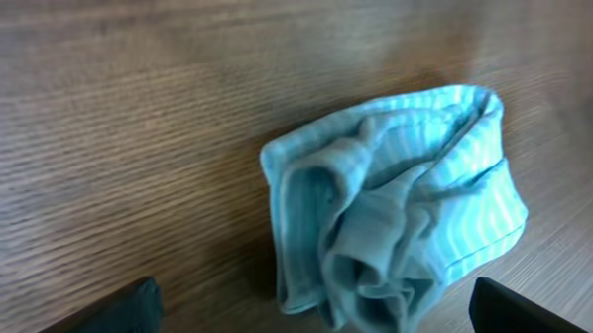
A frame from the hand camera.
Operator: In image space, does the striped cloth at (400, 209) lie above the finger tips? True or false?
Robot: True.
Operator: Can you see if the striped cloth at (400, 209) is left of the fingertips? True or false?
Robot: false
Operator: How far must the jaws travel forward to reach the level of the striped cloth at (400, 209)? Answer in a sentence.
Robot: To be level with the striped cloth at (400, 209), the gripper must still advance 2.0 in.
